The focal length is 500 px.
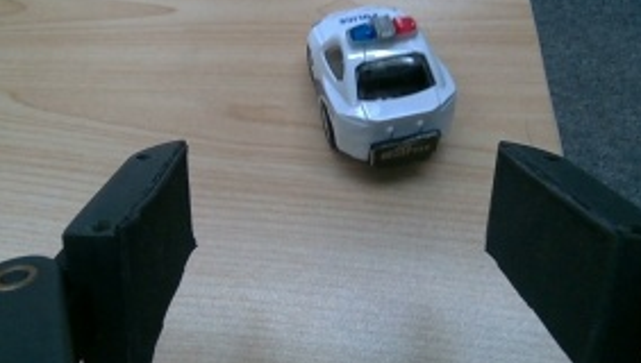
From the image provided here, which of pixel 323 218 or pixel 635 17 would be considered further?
pixel 635 17

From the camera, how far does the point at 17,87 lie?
19.1 centimetres

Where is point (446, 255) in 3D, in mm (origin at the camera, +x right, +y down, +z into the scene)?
(38, 22, 153)

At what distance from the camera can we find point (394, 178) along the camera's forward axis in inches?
6.52

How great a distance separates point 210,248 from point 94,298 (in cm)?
8.7

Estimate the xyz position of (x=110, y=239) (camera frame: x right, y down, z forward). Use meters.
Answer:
(-0.029, 0.008, 0.066)

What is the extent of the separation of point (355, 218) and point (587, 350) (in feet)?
0.292

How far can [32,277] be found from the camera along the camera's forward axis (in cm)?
6.5

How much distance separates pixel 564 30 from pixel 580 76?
120 millimetres

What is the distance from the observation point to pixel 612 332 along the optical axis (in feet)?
0.241

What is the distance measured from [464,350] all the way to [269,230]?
6.6cm

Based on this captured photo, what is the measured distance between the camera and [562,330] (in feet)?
0.268

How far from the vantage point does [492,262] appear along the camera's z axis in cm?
15.1

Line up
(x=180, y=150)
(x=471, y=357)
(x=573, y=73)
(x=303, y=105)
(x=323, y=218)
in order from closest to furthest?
(x=180, y=150) → (x=471, y=357) → (x=323, y=218) → (x=303, y=105) → (x=573, y=73)

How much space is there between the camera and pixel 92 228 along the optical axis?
0.223 ft

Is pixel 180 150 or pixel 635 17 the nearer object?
pixel 180 150

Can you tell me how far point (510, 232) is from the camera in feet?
0.316

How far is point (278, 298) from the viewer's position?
14.8 cm

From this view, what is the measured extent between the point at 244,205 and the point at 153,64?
7.6 cm

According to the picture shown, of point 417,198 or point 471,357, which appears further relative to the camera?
point 417,198

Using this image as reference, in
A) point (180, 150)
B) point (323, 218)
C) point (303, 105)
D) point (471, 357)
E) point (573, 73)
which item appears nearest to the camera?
point (180, 150)

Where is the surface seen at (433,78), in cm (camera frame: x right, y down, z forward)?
(3.4, -3.1, 14.9)

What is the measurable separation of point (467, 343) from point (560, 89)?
939mm
